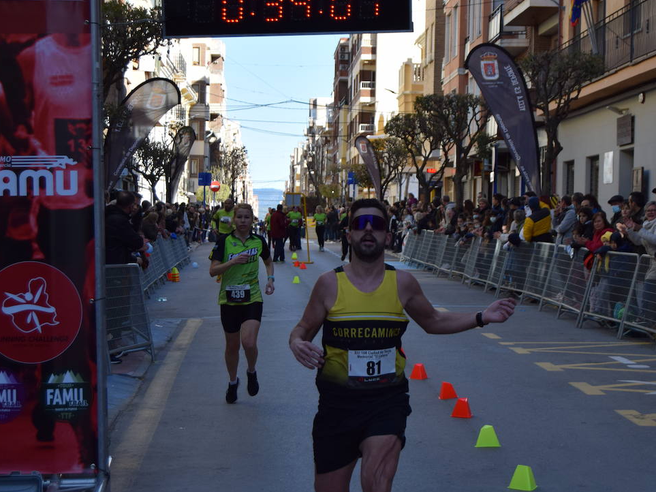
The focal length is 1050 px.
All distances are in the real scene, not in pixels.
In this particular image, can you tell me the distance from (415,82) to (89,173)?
65588 millimetres

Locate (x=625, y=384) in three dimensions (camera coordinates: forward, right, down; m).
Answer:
(10.16, 2.92, 1.36)

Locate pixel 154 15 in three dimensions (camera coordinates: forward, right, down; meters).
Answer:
(21.81, -3.57, -4.77)

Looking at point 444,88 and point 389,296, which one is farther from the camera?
point 444,88

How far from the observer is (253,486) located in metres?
6.47

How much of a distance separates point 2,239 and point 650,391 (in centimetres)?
653

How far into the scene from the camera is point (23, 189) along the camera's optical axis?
5.47 meters

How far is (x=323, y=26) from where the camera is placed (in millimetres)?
7916

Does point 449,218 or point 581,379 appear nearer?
point 581,379

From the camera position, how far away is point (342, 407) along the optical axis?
188 inches

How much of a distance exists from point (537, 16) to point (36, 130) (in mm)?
31343

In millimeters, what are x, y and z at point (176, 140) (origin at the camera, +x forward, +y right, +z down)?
(31983, -4611, -3218)

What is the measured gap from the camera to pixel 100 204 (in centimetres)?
556

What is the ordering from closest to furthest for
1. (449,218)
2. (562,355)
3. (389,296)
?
(389,296)
(562,355)
(449,218)

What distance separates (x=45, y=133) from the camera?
547 cm

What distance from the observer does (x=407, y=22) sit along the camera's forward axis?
7884mm

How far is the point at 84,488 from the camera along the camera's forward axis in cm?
554

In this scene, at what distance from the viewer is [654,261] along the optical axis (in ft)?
42.1

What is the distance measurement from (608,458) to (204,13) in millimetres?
4324

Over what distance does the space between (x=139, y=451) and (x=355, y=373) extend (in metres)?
3.16

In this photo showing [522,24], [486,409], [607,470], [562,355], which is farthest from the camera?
[522,24]

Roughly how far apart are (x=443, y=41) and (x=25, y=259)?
50.9m

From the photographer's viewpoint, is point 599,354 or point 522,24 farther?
point 522,24
